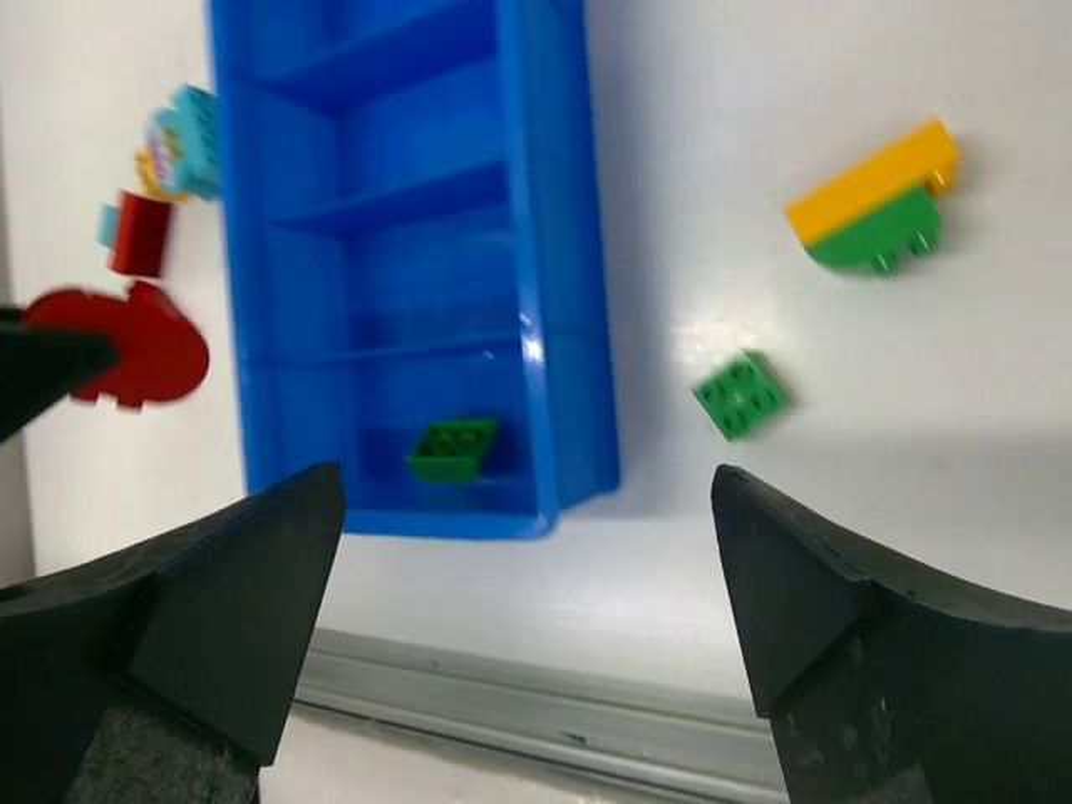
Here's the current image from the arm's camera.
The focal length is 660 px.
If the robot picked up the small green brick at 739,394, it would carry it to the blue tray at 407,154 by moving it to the left in the frame.
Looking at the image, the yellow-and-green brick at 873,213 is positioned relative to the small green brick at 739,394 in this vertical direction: up.
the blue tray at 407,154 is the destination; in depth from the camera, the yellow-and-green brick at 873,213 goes farther
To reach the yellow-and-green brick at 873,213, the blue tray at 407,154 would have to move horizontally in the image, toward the right.
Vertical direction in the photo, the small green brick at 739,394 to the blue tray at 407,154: up.
